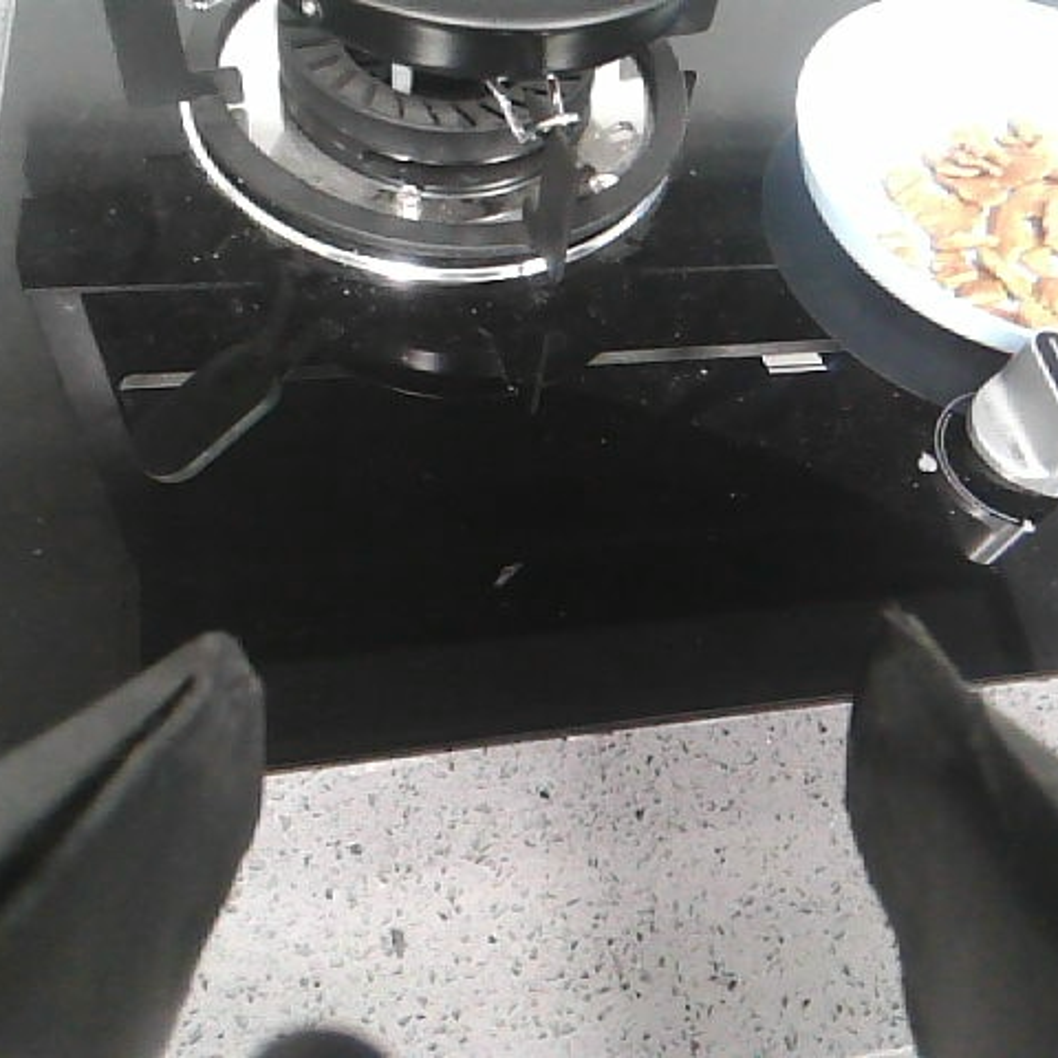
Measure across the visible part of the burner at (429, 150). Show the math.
Actual size ≈ 16.5 cm
Endpoints: (184, 124), (666, 177)
Apparent size = sqrt((666 - 184)^2 + (177 - 124)^2) = 485 px
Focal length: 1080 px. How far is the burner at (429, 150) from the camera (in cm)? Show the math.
Distance from the camera = focal length * actual size / apparent size = 1080 * 16.5 / 485 = 36.7 cm
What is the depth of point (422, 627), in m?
0.289
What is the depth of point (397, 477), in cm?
31.3
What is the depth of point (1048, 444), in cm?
31.6
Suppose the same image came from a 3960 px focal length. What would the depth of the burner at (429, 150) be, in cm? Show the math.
Distance from the camera = focal length * actual size / apparent size = 3960 * 16.5 / 485 = 134.7 cm
